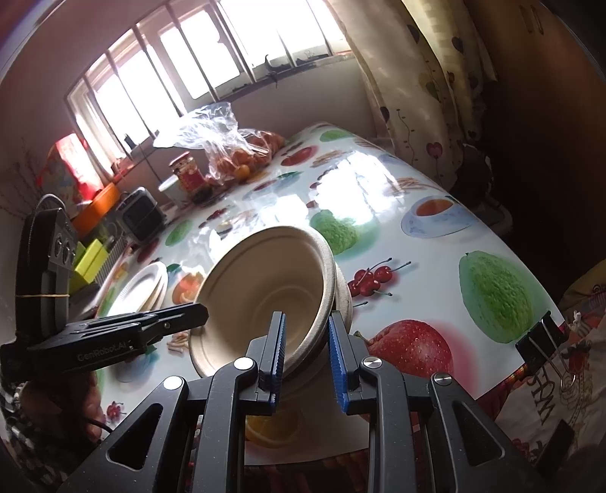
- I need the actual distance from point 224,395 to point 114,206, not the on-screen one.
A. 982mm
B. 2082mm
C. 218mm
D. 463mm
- A
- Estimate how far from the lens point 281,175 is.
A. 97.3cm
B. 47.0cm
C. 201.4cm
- B
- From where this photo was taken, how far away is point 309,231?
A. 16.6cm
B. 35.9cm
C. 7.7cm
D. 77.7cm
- A
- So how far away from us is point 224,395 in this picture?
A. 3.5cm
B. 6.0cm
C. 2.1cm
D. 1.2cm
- B
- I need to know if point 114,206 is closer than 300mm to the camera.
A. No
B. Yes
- A
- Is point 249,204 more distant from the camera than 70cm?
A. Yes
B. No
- B
